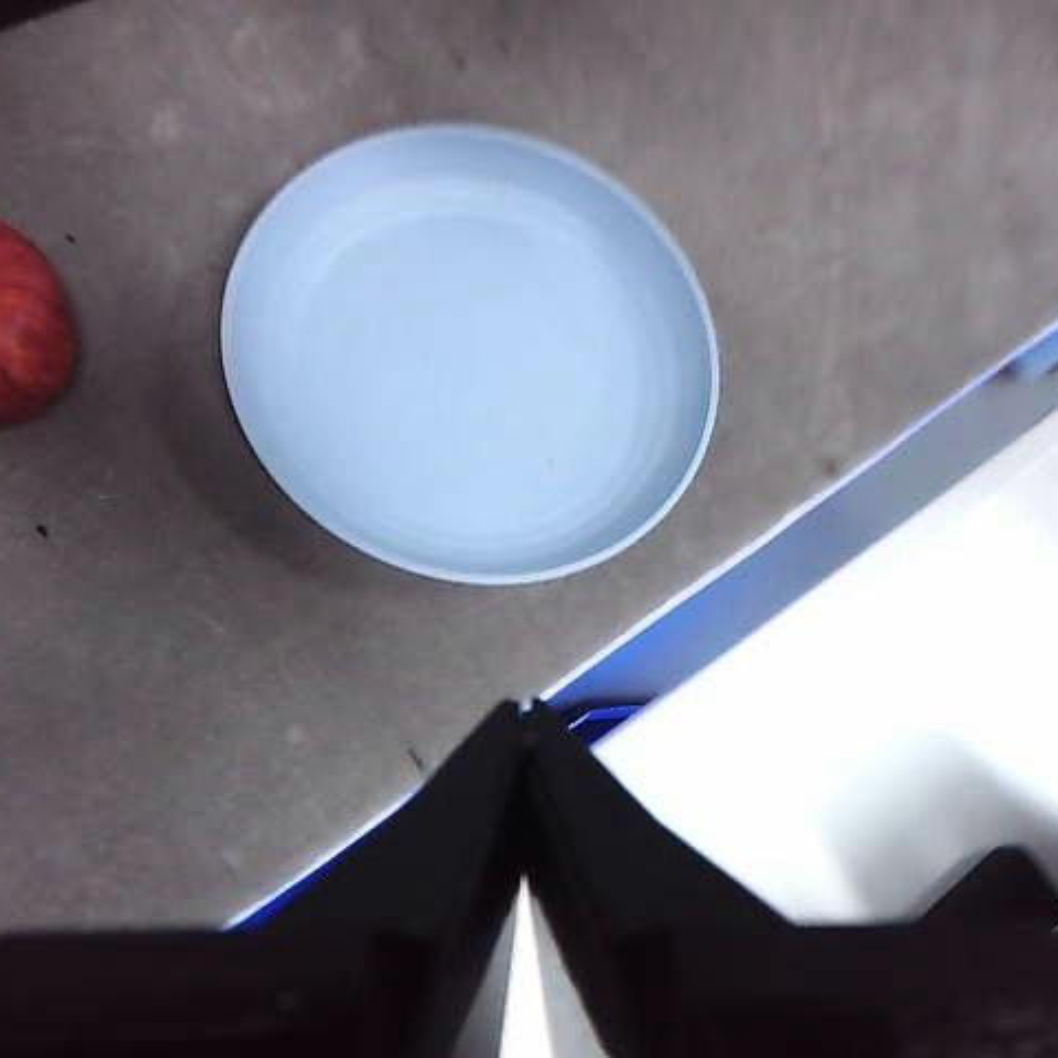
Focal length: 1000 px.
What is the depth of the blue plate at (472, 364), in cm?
39.8
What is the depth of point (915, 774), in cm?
45.1
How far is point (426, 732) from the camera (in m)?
0.368
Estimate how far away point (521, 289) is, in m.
0.427
